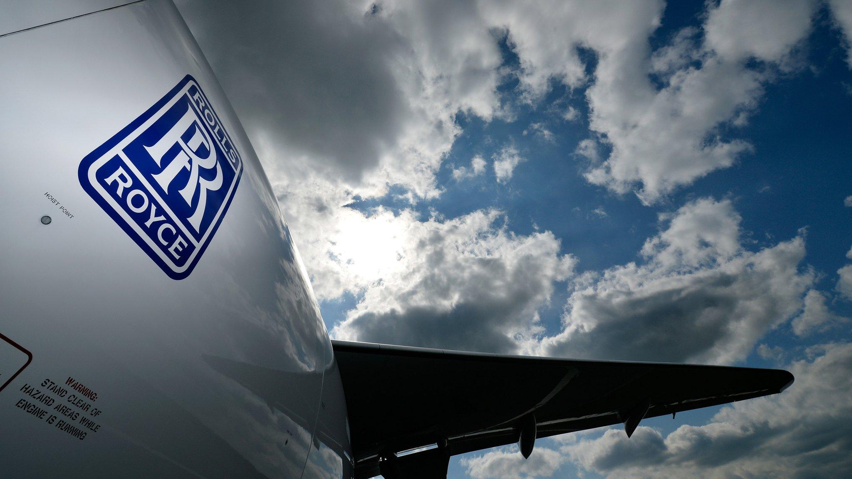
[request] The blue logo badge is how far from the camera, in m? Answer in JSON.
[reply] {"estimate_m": 1.7}
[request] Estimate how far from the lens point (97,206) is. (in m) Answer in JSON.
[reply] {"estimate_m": 1.4}
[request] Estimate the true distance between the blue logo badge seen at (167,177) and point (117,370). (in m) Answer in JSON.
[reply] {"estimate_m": 0.7}
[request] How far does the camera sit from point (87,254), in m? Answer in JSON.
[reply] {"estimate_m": 1.4}
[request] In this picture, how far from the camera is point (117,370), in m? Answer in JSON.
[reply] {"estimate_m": 1.4}
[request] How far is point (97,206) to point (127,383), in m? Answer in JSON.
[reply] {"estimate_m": 0.5}
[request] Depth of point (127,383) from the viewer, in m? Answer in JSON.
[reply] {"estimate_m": 1.4}
